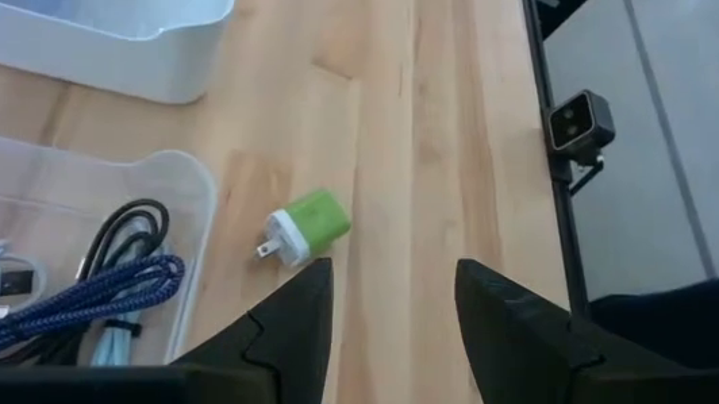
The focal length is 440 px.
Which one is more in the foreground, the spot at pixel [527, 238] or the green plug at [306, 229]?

green plug at [306, 229]

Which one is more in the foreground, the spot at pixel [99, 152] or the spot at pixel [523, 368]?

spot at pixel [523, 368]

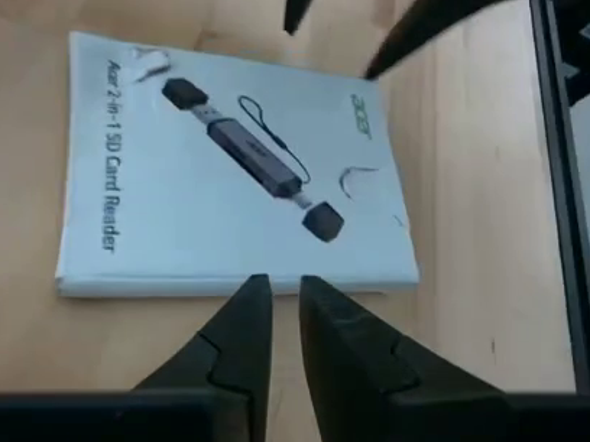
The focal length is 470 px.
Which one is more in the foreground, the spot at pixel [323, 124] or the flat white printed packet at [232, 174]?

flat white printed packet at [232, 174]

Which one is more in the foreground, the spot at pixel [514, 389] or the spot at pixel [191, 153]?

spot at pixel [191, 153]

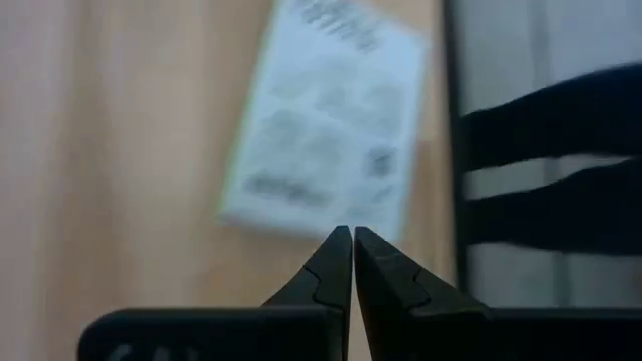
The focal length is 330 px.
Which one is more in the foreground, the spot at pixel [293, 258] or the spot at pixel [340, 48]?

spot at pixel [293, 258]

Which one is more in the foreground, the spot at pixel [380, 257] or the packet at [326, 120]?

spot at pixel [380, 257]

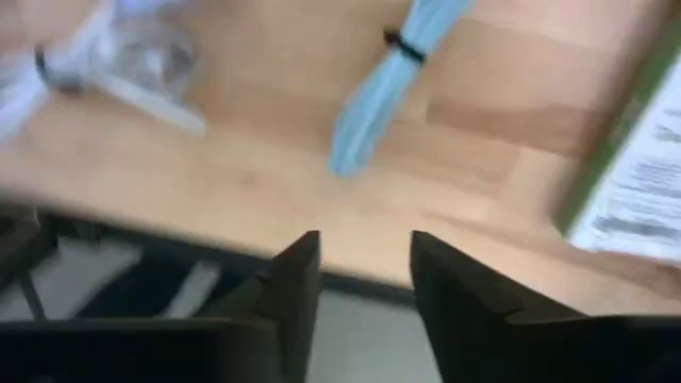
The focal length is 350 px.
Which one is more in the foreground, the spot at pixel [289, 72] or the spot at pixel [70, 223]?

spot at pixel [289, 72]

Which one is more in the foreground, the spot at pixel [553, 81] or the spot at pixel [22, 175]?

spot at pixel [553, 81]

